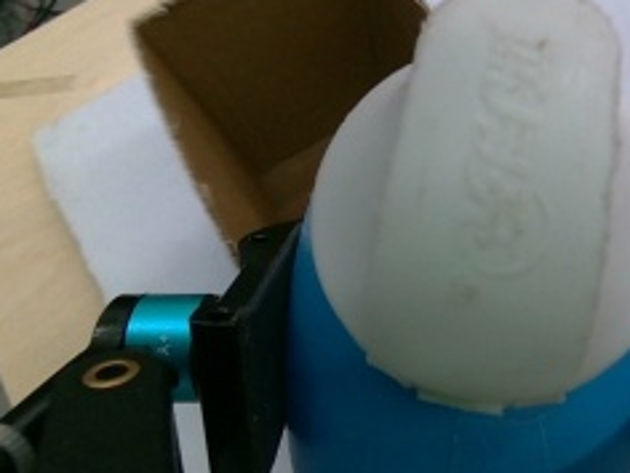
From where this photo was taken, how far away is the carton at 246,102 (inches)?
11 inches

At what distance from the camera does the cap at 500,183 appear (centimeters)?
6 centimeters

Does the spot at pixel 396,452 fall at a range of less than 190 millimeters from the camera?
yes

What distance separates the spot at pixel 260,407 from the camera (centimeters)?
8 centimeters

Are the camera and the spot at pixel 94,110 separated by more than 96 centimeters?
no

